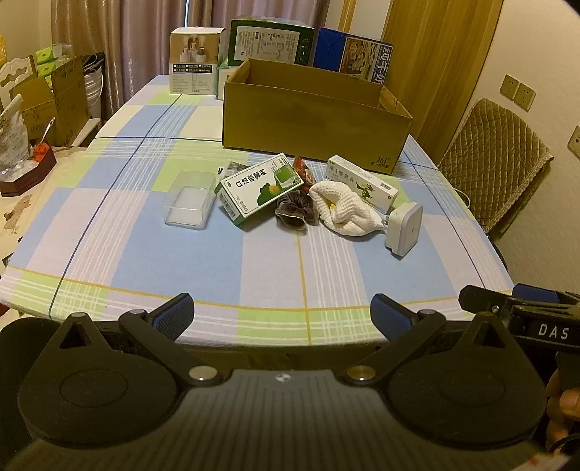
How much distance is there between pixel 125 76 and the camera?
52.54 inches

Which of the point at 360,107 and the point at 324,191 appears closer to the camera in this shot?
the point at 324,191

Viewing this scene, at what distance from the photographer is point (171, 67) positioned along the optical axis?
0.584 meters

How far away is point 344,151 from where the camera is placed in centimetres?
47.9

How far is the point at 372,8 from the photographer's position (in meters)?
0.734

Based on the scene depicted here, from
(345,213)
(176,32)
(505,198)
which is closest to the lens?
(345,213)

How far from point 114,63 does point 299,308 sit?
1810 mm

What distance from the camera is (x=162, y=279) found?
27.6 centimetres

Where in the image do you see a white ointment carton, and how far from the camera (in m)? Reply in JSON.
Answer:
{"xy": [363, 183], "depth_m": 0.417}

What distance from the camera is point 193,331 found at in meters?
0.243

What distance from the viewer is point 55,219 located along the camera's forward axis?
300 millimetres

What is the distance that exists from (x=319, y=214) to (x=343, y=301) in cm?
13.0

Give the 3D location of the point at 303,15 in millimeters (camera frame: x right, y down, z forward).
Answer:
(125, -1290, 1245)

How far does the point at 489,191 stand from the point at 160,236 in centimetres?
102.4

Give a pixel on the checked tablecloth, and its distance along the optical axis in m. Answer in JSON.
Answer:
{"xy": [203, 254], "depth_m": 0.311}

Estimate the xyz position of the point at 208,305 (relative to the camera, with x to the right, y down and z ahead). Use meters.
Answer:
(-0.077, 0.078, 0.265)

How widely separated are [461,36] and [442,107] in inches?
13.48

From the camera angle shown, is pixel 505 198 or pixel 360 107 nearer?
pixel 360 107

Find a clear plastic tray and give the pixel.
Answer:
(189, 204)

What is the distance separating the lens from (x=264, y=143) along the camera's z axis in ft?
1.567
